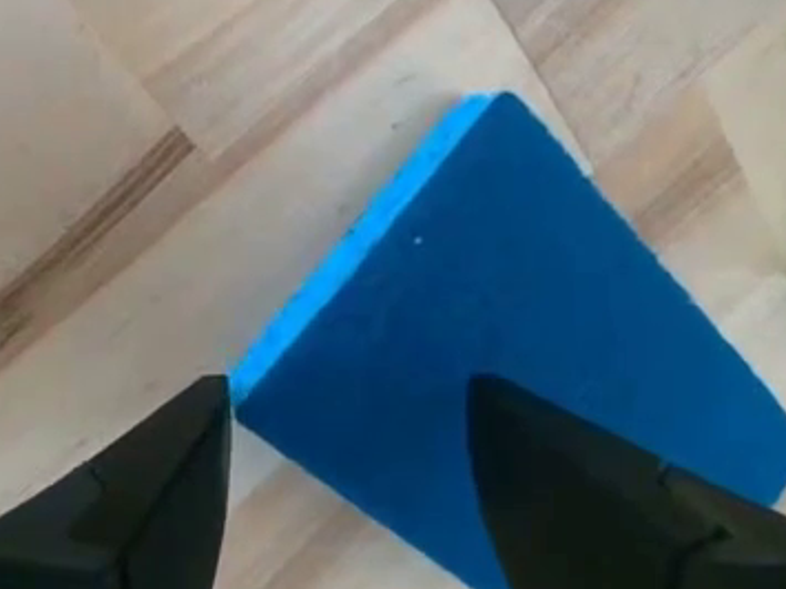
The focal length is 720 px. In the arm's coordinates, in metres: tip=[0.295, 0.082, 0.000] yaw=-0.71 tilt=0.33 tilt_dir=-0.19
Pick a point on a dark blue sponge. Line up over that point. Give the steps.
Dark blue sponge: at (488, 277)
Spot straight below the gripper: (355, 413)
Error right in the picture ≈ 0.019 m
Error up in the picture ≈ 0.021 m
Picture right, in the arm's axes = (cos(yaw), sin(yaw)) = (cos(-0.71), sin(-0.71)) = (0.758, -0.652)
Picture up, in the arm's axes = (-sin(yaw), cos(yaw)) = (0.652, 0.758)
Move = error right × picture right + error up × picture up = 0.019 × (0.758, -0.652) + 0.021 × (0.652, 0.758) = (0.028, 0.004) m
Target = tip + move = (0.295, 0.082) + (0.028, 0.004) = (0.323, 0.086) m
Length of the move = √(0.028² + 0.004²) = 0.028 m
Already lined up (within 0.02 m)? 0.028 ≥ 0.02, so no
